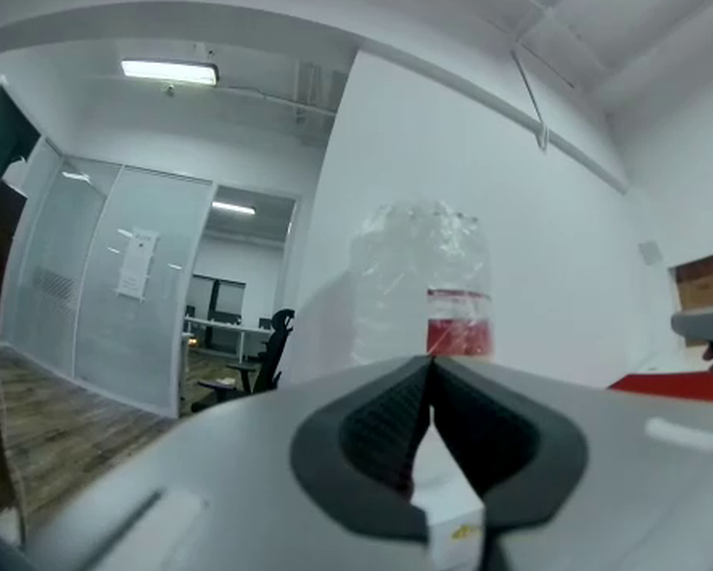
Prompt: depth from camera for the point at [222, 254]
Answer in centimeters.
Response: 459.7 centimeters.

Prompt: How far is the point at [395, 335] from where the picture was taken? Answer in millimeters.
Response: 359 millimeters.

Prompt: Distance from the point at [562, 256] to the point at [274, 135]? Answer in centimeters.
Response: 294.7 centimeters.

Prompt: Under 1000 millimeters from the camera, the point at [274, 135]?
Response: No.

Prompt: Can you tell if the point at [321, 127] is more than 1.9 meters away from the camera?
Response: Yes.

